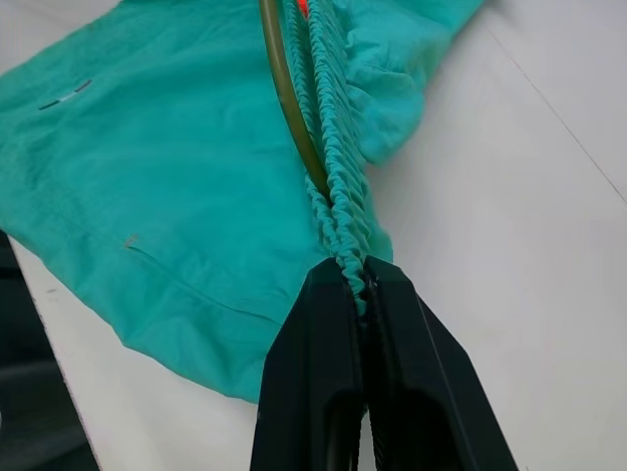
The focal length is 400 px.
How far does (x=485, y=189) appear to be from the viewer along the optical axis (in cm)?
27.0

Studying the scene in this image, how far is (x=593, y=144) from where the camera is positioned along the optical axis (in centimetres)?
30.3

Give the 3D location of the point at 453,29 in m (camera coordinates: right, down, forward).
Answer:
(0.105, -0.153, 0.292)

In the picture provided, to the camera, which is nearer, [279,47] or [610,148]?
[279,47]

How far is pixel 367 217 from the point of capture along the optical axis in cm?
9.5

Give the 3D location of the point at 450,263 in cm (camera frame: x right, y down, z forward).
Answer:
(8.6, 1.8, 24.9)

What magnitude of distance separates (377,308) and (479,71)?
0.29 meters

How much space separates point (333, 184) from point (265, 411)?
0.05 metres

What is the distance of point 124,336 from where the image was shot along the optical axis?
0.19 m

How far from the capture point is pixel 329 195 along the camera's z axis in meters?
0.10

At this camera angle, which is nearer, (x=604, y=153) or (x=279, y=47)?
(x=279, y=47)

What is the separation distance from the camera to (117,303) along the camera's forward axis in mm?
187

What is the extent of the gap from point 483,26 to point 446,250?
0.654ft

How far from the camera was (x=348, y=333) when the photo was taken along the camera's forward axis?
66 mm

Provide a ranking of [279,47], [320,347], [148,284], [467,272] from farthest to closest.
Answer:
[467,272], [148,284], [279,47], [320,347]

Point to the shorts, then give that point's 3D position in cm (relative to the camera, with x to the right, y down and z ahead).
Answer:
[175,183], at (-7.1, -2.7, 20.3)

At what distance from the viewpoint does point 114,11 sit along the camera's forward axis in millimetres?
252

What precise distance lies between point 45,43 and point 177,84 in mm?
103

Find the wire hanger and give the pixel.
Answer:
(288, 103)
